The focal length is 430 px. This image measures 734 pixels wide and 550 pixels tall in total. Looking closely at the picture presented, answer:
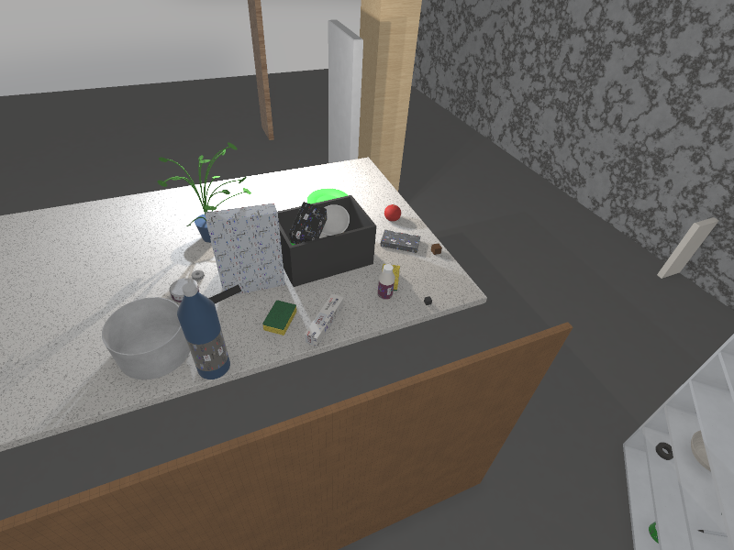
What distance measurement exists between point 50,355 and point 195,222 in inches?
23.57

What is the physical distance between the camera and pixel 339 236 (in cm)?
139.6

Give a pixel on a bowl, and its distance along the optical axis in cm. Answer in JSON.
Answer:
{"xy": [336, 220], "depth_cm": 150.6}

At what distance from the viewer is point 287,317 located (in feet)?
4.298

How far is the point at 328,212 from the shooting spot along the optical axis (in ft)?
4.945

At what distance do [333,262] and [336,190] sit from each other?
522 millimetres

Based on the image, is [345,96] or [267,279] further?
[345,96]

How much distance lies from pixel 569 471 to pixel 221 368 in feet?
5.311

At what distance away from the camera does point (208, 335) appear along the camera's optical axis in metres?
1.062

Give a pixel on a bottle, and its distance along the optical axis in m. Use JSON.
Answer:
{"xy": [385, 284], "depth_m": 1.365}

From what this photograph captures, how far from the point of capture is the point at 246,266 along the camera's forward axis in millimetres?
1344

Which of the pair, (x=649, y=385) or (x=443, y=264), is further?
(x=649, y=385)

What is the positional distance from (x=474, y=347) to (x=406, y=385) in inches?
59.04

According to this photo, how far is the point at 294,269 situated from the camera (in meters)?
1.397

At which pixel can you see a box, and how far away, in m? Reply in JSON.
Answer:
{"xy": [307, 224], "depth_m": 1.387}

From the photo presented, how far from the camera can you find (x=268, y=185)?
188.9 cm

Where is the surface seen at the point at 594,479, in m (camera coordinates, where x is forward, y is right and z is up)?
(1.905, 1.000, -0.900)

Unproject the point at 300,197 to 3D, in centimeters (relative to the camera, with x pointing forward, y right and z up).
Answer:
(183.6, -28.1, 32.8)

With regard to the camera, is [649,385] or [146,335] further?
[649,385]

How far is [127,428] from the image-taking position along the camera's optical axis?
195.3 cm
